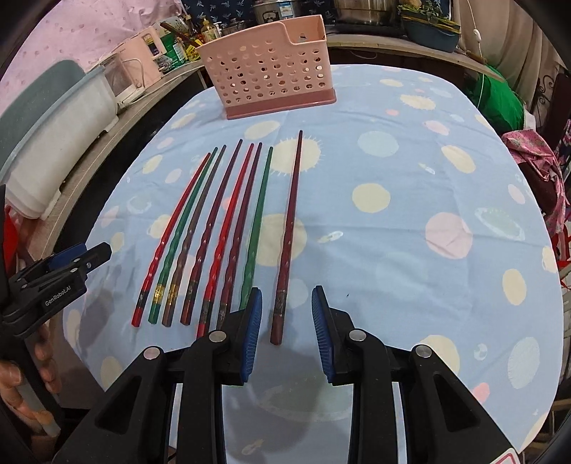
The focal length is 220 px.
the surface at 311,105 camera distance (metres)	0.292
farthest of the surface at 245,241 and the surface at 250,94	surface at 250,94
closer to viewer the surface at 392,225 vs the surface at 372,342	surface at 372,342
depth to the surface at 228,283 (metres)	0.175
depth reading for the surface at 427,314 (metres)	0.130
